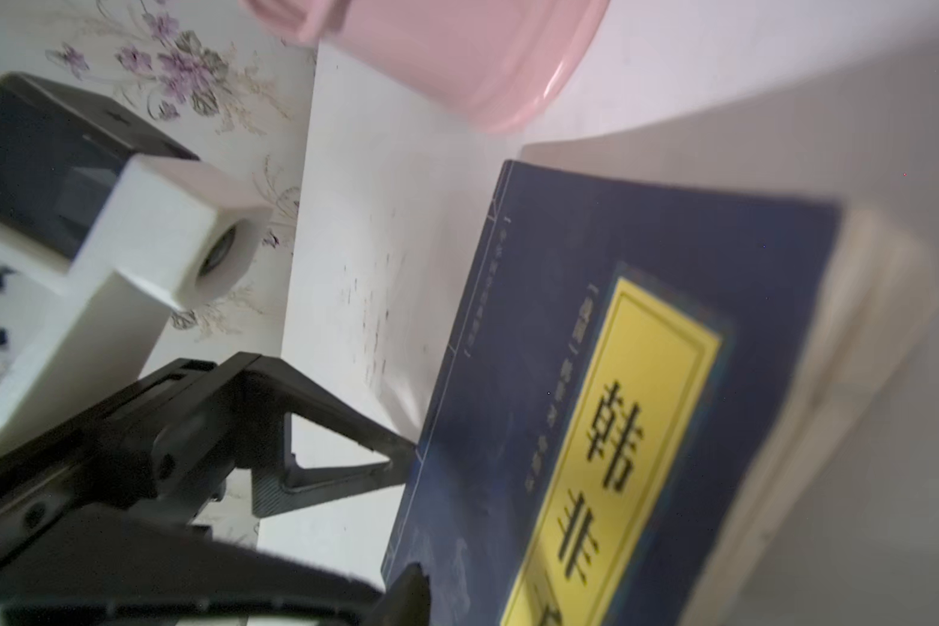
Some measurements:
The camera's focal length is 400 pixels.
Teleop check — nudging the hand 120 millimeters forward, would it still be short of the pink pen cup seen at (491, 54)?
no

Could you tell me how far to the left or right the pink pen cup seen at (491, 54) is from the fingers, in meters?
left: 0.012 meters

